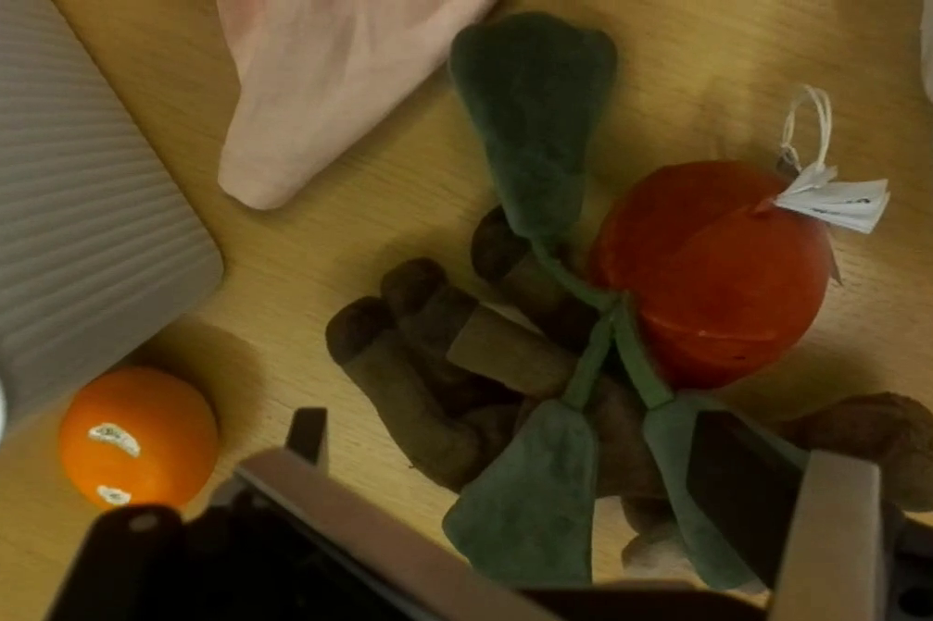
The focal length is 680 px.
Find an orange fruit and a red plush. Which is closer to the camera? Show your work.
Orange fruit: at (139, 436), depth ≈ 31.1 cm
Red plush: at (713, 273), depth ≈ 21.2 cm
Depths: 21.2 < 31.1
Answer: red plush
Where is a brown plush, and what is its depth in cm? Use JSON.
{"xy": [427, 389], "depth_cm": 28.7}
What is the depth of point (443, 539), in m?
0.35
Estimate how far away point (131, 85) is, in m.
0.31
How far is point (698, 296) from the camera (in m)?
0.22
